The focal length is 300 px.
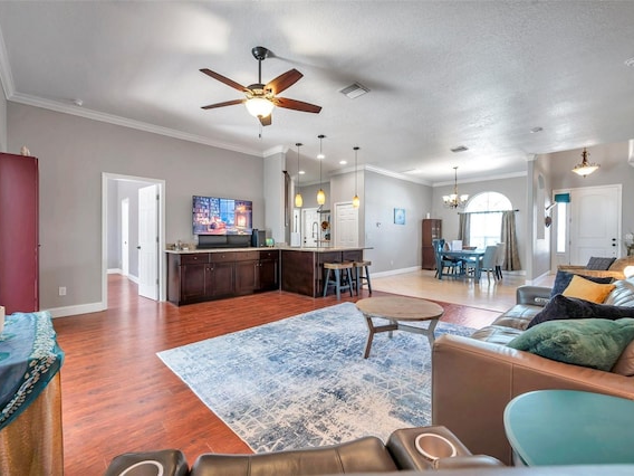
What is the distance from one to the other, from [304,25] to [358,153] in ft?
13.6

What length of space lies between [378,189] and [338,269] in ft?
11.5

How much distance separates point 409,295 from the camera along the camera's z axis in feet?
18.2

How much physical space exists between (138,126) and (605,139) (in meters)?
7.85

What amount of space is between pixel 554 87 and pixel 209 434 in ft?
15.6

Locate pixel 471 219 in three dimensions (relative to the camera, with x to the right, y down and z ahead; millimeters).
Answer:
(4700, -559, 9295)

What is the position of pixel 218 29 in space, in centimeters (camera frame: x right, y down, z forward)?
(-83, -175, 247)

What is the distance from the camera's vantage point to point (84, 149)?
4.08 metres

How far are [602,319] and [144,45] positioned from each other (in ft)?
12.6

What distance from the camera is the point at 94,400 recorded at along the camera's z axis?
6.53 ft

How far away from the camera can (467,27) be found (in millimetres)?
2492

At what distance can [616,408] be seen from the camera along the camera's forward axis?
3.28 ft

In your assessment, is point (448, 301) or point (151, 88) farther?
point (448, 301)

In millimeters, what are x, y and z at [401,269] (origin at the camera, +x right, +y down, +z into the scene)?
(2419, 924, 8727)

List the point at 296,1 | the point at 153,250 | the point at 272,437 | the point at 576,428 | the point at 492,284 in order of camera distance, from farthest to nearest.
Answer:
1. the point at 492,284
2. the point at 153,250
3. the point at 296,1
4. the point at 272,437
5. the point at 576,428

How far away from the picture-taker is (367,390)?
7.14 ft

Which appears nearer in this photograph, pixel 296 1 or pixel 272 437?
pixel 272 437

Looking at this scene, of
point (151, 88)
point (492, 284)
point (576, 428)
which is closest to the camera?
point (576, 428)

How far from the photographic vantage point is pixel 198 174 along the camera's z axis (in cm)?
529

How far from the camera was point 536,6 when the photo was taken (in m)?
2.27

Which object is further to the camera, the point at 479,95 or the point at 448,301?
the point at 448,301

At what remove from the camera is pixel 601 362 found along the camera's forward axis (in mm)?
1232

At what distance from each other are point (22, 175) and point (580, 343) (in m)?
4.33
